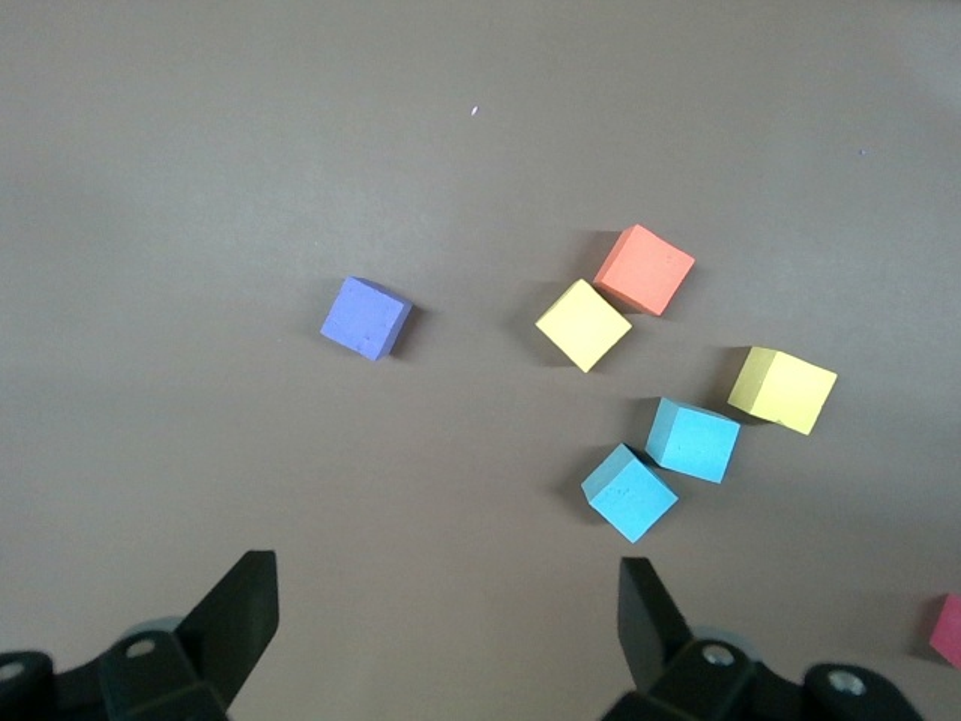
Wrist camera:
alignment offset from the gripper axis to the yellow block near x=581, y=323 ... Right 10 cm, up 7 cm
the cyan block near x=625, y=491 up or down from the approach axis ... Down
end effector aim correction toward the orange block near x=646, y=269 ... Right 15 cm, up 12 cm
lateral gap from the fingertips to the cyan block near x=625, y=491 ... Right 14 cm
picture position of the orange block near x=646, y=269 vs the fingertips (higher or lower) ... Higher
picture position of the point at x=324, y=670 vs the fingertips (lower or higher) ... Lower
